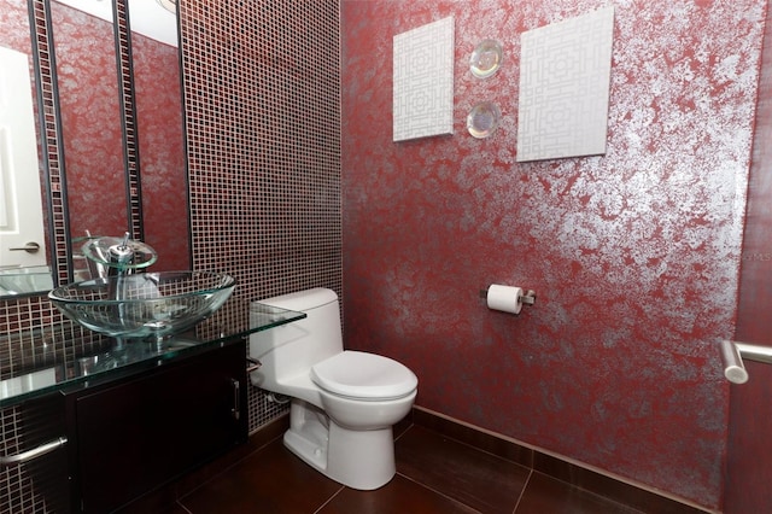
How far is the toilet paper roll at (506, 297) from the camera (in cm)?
155.1
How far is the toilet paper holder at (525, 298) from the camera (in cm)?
155.9
